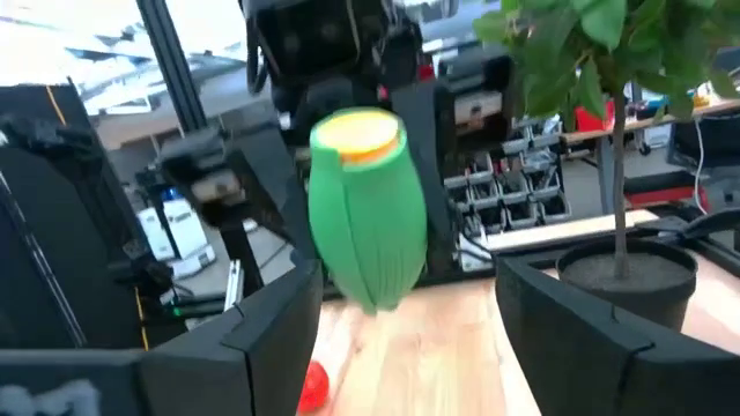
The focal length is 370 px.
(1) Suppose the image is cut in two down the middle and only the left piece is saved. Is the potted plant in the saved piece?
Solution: no
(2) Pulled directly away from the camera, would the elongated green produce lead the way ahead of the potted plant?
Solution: no
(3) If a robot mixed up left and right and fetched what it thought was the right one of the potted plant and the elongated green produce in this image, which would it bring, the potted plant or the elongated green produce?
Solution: the elongated green produce
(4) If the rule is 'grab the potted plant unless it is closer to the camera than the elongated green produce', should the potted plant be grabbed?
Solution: yes
